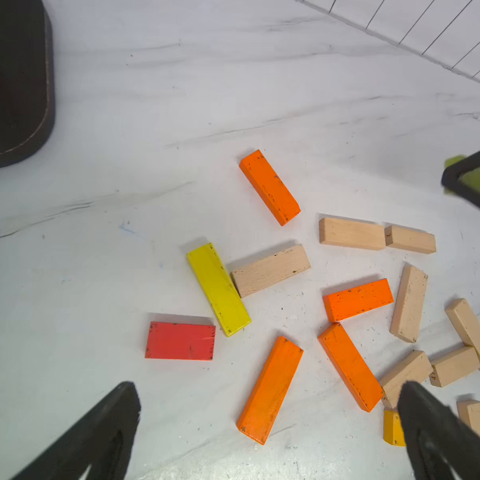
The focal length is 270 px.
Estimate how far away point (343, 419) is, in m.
0.29
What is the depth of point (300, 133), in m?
0.37
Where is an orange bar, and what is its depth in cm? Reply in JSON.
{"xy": [268, 394], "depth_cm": 26.4}
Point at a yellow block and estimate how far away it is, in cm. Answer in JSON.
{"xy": [205, 261], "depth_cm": 27.8}
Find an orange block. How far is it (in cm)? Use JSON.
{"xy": [258, 171], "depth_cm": 32.3}
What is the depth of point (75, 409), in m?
0.23
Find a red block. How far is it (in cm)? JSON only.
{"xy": [175, 341], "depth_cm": 25.2}
